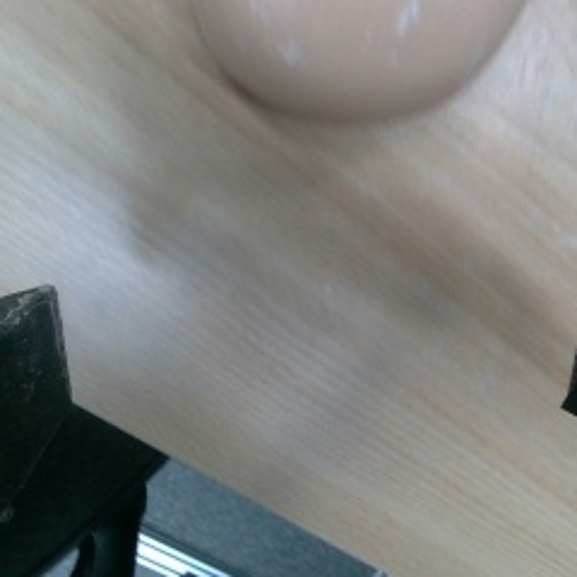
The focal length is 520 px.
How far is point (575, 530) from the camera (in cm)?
15.4
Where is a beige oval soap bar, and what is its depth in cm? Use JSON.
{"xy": [335, 58], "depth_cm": 7.9}
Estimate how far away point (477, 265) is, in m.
0.119
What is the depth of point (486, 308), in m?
0.124
